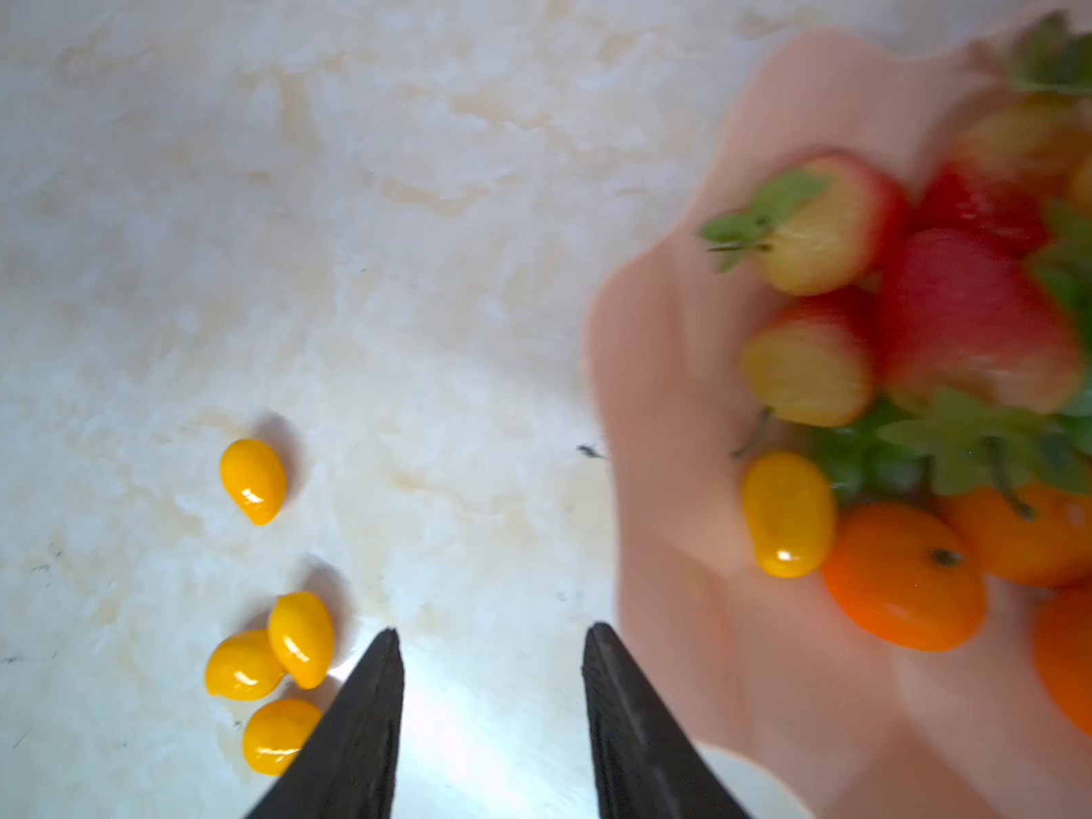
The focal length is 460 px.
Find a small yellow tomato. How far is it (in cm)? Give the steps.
Location: (790, 507)
Endpoints: (748, 524), (835, 501)
Size in the image = √((835 − 748)² + (524 − 501)²) = 90 px
True size ≈ 2.9 cm
Distance from the camera = focal length × true size / size in the image = 460 × 2.9 / 90 = 14.8 cm
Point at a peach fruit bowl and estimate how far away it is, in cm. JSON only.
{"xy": [886, 729], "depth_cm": 14.5}
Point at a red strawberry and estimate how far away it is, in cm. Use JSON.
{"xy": [976, 331], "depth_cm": 12.3}
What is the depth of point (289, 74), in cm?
26.8
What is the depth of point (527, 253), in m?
0.224
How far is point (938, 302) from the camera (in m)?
0.131
